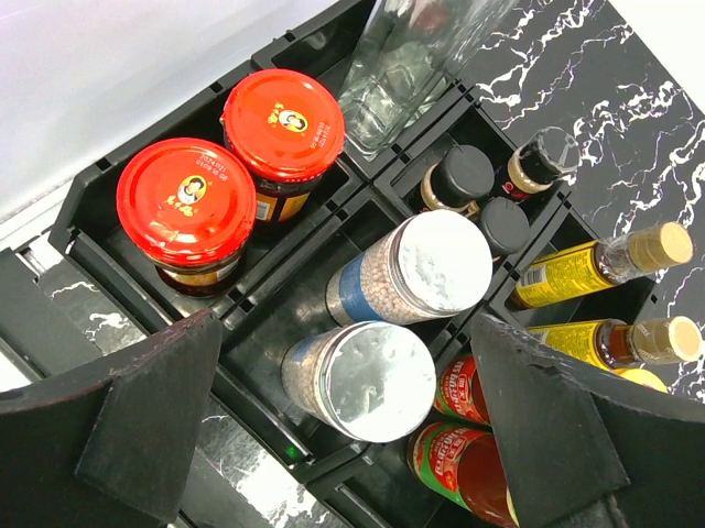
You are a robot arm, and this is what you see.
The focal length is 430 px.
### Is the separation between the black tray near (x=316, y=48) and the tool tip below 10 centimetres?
nope

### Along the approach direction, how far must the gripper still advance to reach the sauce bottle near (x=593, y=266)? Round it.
13 centimetres

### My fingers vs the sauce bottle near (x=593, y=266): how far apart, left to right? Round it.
18 centimetres right

